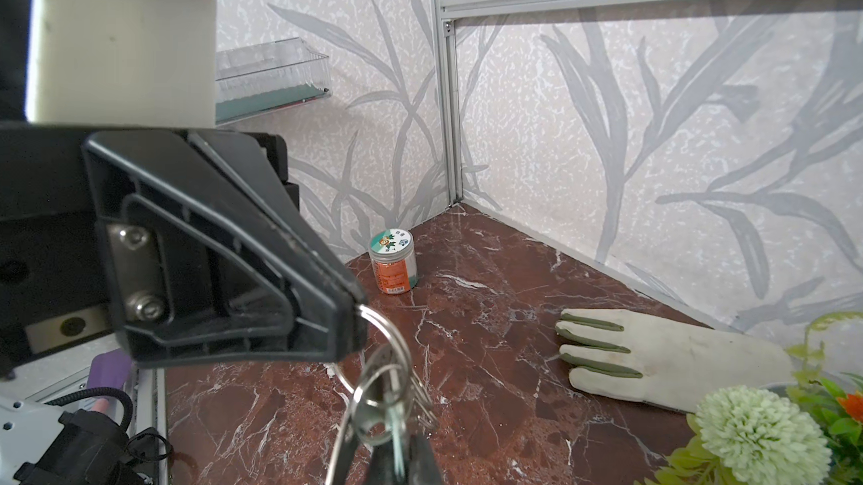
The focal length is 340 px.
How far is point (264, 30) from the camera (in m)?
0.562
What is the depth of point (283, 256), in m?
0.075
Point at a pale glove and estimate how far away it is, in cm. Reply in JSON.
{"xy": [637, 357], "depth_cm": 44.3}
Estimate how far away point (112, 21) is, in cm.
9.2
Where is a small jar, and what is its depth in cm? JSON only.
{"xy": [391, 245], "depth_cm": 60.6}
